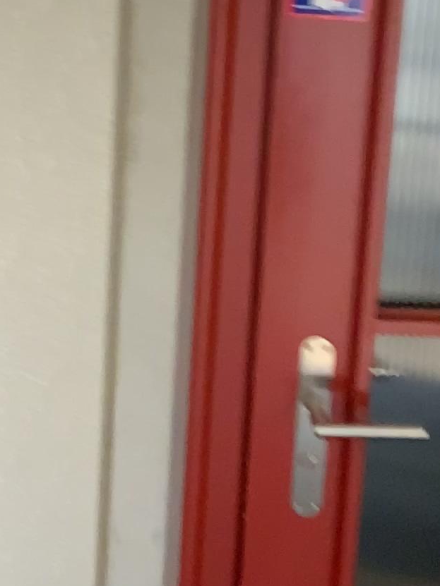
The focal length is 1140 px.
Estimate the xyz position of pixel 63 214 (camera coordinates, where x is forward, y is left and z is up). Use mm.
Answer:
(1256, 173, 87)

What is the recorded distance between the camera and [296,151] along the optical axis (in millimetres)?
1312

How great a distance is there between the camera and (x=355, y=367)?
1.41 m

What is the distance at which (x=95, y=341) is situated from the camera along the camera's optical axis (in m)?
1.30

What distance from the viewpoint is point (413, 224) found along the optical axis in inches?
153

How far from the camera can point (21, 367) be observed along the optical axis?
132 cm

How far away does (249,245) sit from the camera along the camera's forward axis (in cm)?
136

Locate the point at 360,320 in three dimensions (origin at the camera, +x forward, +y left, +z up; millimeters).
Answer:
(1377, -168, -31)

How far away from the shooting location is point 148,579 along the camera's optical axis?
139 centimetres

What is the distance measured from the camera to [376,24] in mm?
1256

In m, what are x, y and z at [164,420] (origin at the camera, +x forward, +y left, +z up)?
(1.34, 0.06, -0.15)

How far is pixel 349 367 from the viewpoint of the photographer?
140 centimetres
